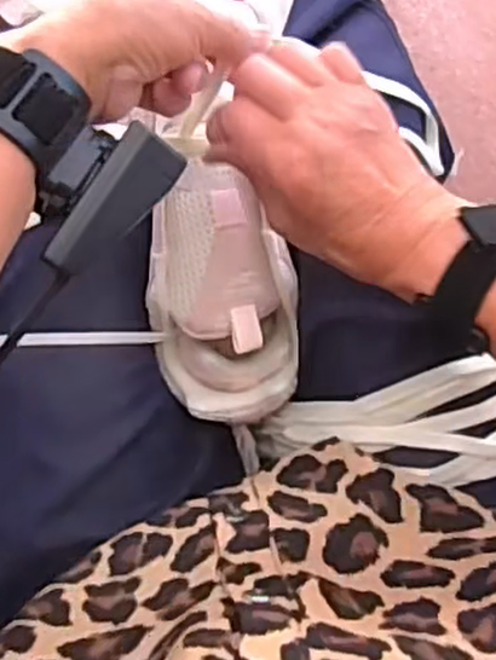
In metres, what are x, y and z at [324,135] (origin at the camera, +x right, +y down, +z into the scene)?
(0.033, -0.083, 0.343)

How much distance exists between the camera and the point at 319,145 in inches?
13.46

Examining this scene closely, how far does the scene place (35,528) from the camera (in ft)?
1.438

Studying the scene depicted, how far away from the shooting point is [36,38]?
0.307 metres

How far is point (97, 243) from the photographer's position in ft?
1.125

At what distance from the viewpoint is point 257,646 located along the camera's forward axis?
285 mm

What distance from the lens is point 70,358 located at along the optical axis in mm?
444

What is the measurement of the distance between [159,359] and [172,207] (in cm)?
9.0

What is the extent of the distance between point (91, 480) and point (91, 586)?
0.270ft

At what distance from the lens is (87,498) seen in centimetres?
44.4

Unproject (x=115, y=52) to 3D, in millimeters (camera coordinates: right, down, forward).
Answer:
(-53, -112, 326)

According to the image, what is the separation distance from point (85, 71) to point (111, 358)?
174 millimetres

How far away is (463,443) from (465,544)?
0.249ft

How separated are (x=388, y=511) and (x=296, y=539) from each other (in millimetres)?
49

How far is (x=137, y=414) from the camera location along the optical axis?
1.492 ft

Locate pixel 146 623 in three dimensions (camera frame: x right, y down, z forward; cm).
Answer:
(-3.8, 11.0, 34.3)

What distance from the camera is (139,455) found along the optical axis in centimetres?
45.4
